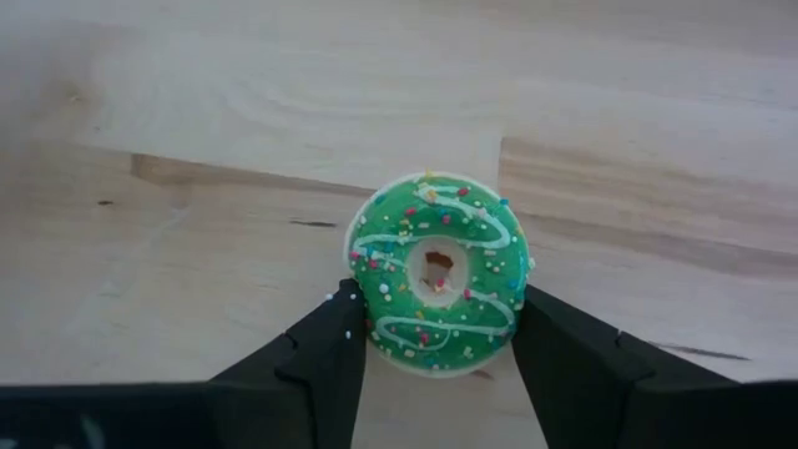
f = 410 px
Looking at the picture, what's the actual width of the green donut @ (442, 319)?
3.9 centimeters
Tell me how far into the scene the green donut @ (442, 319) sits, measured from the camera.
9.2 centimeters
